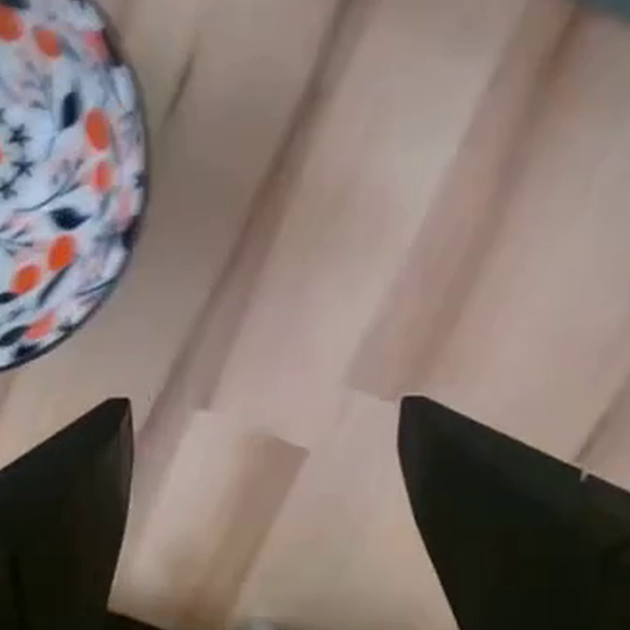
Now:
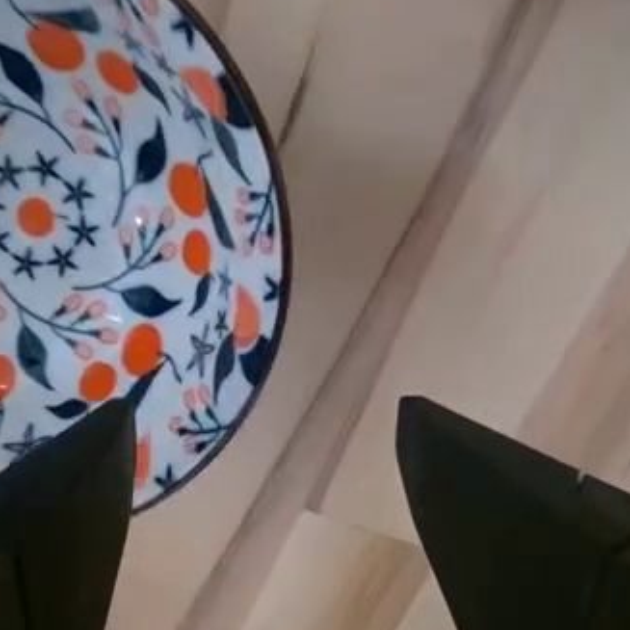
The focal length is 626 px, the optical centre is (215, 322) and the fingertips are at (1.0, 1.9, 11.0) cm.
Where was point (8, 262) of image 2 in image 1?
out of view
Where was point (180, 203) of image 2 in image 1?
[92, 141]
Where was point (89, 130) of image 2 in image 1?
[29, 87]
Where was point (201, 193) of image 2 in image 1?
[106, 131]
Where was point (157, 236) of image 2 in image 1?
[76, 168]
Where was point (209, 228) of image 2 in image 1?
[110, 157]
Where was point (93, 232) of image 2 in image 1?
[30, 166]
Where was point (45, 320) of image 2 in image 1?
out of view
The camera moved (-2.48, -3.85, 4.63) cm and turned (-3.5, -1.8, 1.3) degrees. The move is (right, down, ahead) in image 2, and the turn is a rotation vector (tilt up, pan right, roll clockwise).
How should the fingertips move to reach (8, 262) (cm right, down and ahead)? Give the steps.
Same point in image 1: out of view, so can't triangulate
Estimated depth ~ 15.4 cm
Right of the camera = (x - centre x) * depth / focal length = (8 - 215) * 15.4 / 626 = -5.1 cm
Down from the camera = (y - centre y) * depth / focal length = (262 - 322) * 15.4 / 626 = -1.5 cm
Offset = (right, down, depth) - fingertips = (-5.1, -1.5, 15.4) - (1.0, 1.9, 11.0) = (-6.1, -3.4, 4.4) cm
Between the fingers? no
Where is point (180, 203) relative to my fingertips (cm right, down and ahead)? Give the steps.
Same point in image 1: (92, 141)
Lens distortion: small
Without the rotation = (92, 141) rotated by (3.5, 1.8, -1.3) degrees = (106, 103)
Disparity in y = 103 - 203 = -100 px
Pixels from centre = 103 - 322 = -219 px
Depth = (focal length * move down - pixels from centre * move ahead) / disparity = (626 * (-3.85) - (-219) * 4.63) / (-100) = (-2410.1 - (-1013.97)) / (-100) = -1396.13 / (-100) = 14.0 cm
Right of the camera = (x - centre x) * depth / focal length = (180 - 215) * 14.0 / 626 = -0.8 cm
Down from the camera = (y - centre y) * depth / focal length = (203 - 322) * 14.0 / 626 = -2.7 cm
Offset = (right, down, depth) - fingertips = (-0.8, -2.7, 14.0) - (1.0, 1.9, 11.0) = (-1.8, -4.6, 3.0) cm
Between the fingers? no
